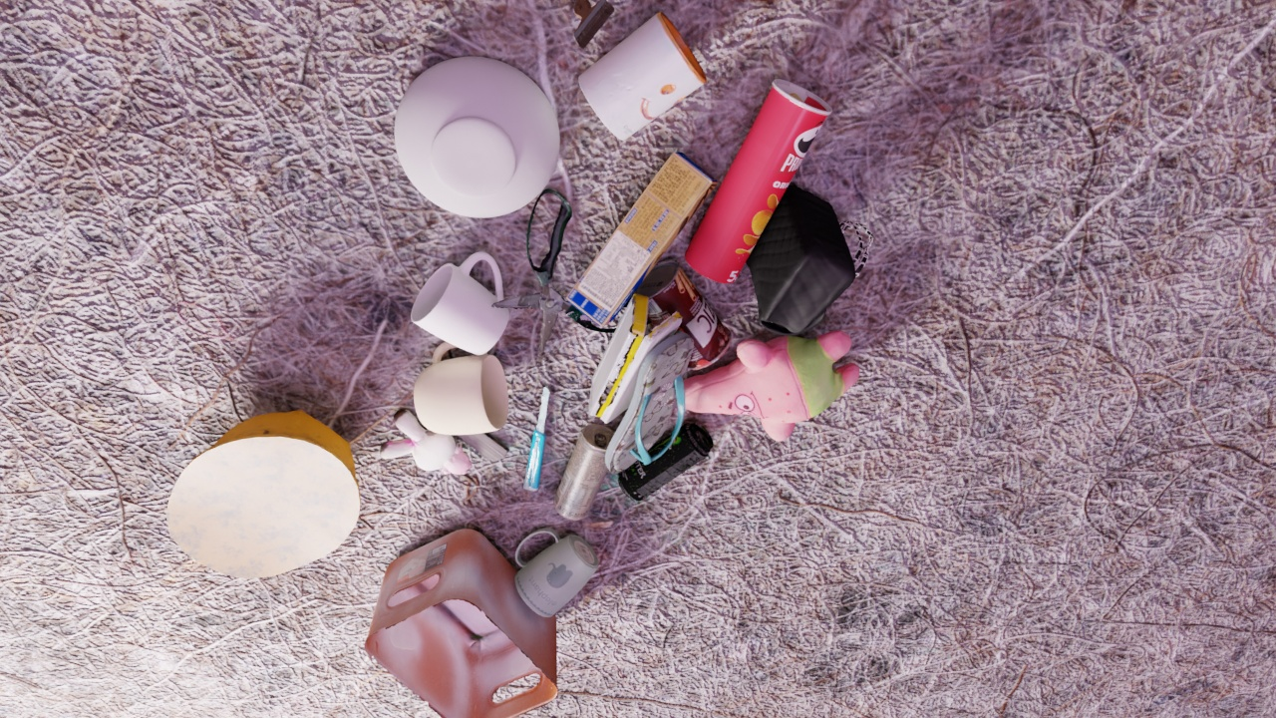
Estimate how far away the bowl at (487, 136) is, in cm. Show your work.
Endpoints: (393, 134), (560, 134)
Physical span: about 17.6 cm
Apparent span = 560 - 393 = 167 px
Focal length: about 910 px
Distance from the camera = focal length * physical span / apparent span = 910 * 17.6 / 167 = 95.9 cm
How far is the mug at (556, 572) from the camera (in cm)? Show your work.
Endpoints: (548, 528), (548, 617)
Physical span: about 12.9 cm
Apparent span = 617 - 528 = 89 px
Distance from the camera = focal length * physical span / apparent span = 910 * 12.9 / 89 = 131.9 cm
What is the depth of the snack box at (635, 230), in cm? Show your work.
Endpoints: (696, 165), (586, 315)
Physical span: about 20.8 cm
Apparent span = sqrt((696 - 586)^2 + (315 - 165)^2) = 186 px
Distance from the camera = focal length * physical span / apparent span = 910 * 20.8 / 186 = 101.8 cm
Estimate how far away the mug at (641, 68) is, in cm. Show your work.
Endpoints: (593, 111), (686, 44)
Physical span: about 11.7 cm
Apparent span = sqrt((686 - 593)^2 + (111 - 44)^2) = 115 px
Distance from the camera = focal length * physical span / apparent span = 910 * 11.7 / 115 = 92.6 cm
